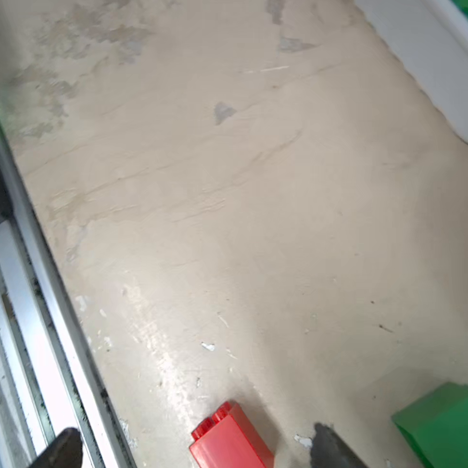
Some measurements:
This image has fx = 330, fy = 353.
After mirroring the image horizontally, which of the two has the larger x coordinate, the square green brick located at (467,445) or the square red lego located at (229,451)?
The square red lego
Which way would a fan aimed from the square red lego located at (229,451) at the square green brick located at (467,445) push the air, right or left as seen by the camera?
Right
